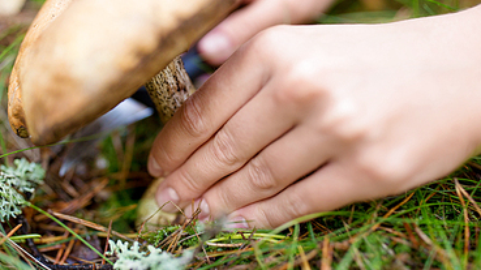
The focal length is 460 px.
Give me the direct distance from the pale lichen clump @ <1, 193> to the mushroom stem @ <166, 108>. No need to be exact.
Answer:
~9 centimeters
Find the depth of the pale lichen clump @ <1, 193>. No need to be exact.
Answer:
~22 centimeters
